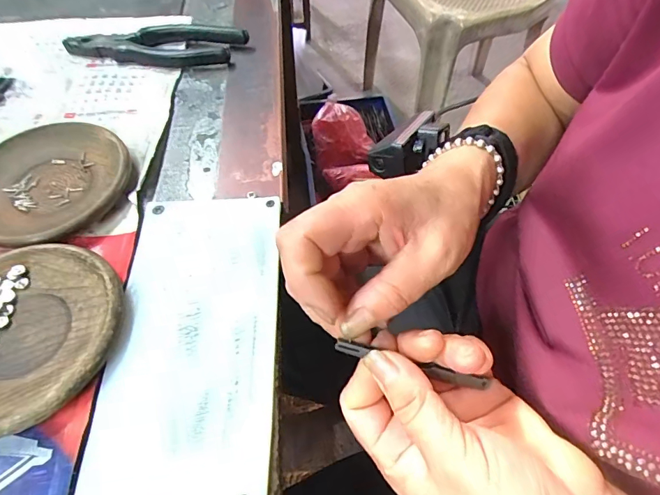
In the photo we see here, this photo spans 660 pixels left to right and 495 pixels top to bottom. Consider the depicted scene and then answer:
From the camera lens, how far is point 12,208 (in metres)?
0.298

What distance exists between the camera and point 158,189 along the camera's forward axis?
12.37 inches

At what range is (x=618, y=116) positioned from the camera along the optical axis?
0.724 ft

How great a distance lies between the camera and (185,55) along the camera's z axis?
39.1 centimetres

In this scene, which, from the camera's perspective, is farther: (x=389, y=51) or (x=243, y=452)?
(x=389, y=51)

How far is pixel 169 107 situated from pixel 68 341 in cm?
21.9

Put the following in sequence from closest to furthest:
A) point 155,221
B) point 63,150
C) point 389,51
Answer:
point 155,221 → point 63,150 → point 389,51

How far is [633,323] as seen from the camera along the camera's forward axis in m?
0.219

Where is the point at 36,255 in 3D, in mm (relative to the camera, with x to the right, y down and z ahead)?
(-186, 5, 267)

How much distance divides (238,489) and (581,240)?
0.228m

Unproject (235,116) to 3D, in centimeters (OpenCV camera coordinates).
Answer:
(-7.9, -11.0, 35.3)

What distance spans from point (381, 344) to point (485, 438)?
2.38 inches

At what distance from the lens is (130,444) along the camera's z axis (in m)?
0.211

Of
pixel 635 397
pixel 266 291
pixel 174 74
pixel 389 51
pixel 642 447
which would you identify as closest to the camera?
pixel 642 447

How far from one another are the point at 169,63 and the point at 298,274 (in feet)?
1.020

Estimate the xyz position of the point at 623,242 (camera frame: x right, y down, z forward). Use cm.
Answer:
(15.1, -0.2, 21.7)

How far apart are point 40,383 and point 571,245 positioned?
311 millimetres

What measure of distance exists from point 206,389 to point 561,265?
221mm

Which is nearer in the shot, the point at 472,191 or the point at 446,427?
the point at 446,427

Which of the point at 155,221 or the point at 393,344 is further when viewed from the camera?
the point at 155,221

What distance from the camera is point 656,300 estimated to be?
0.677 feet

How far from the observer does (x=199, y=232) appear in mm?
286

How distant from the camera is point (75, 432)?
0.710 ft
